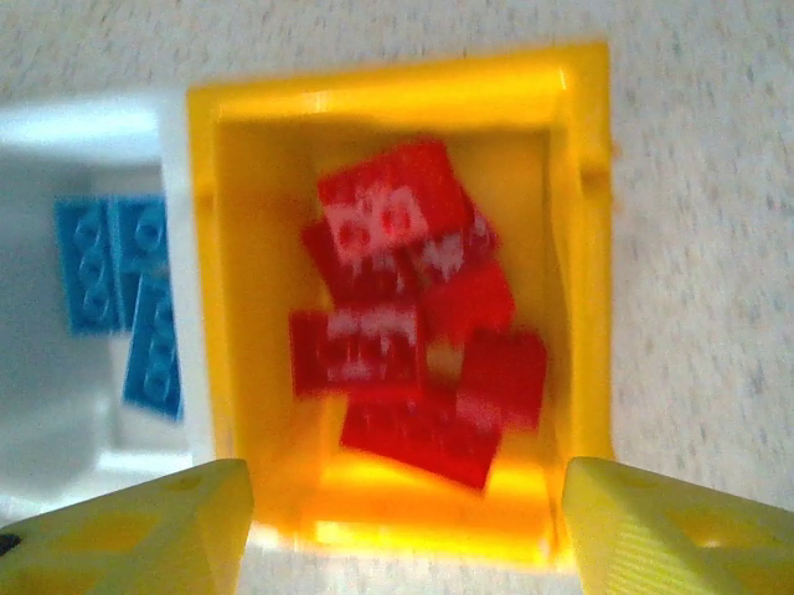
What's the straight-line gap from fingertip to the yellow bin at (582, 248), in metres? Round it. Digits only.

0.08

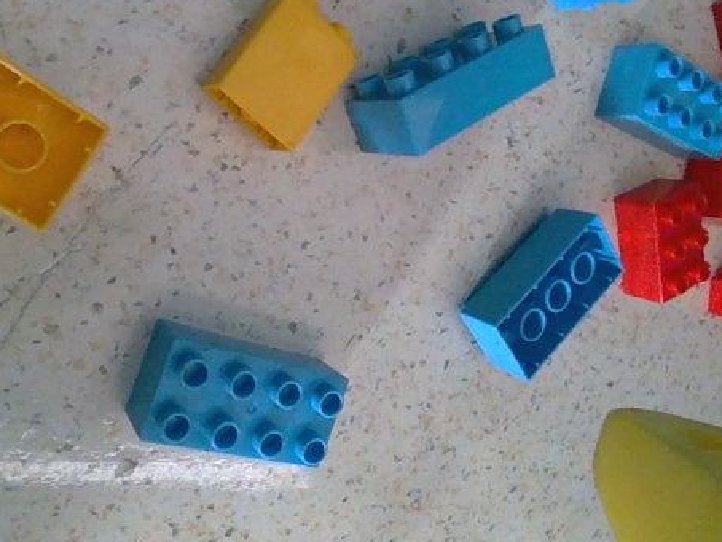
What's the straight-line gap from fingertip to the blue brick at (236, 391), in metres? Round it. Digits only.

0.09

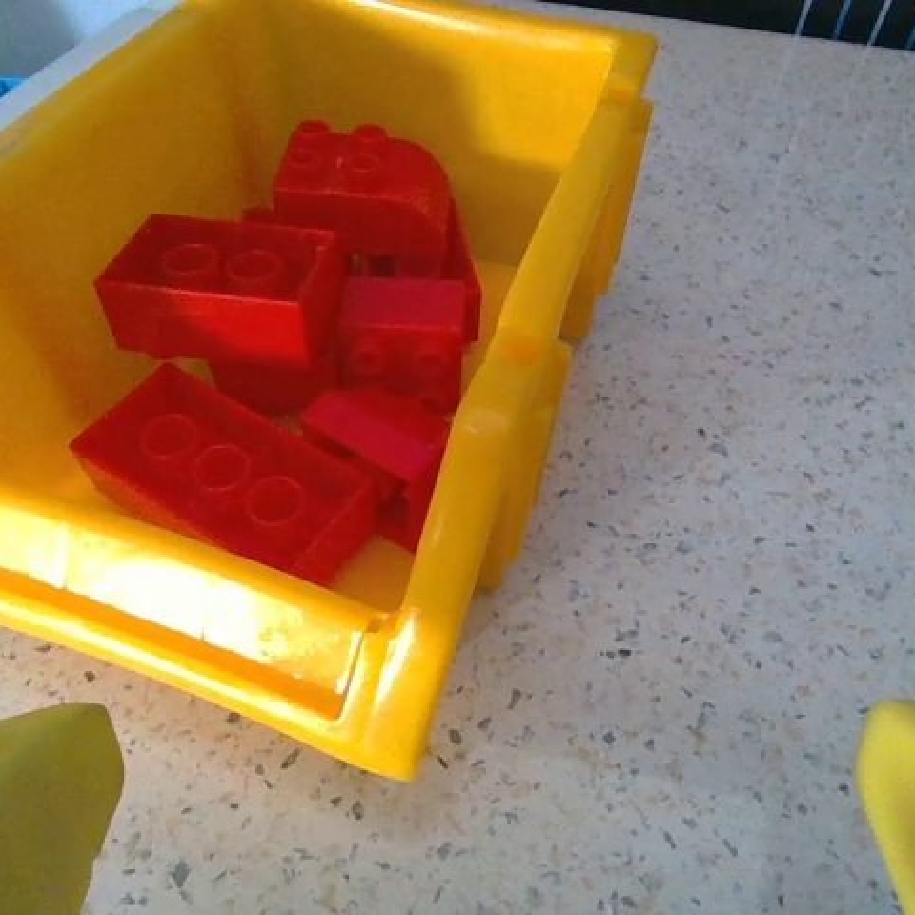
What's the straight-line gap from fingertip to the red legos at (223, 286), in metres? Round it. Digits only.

0.13

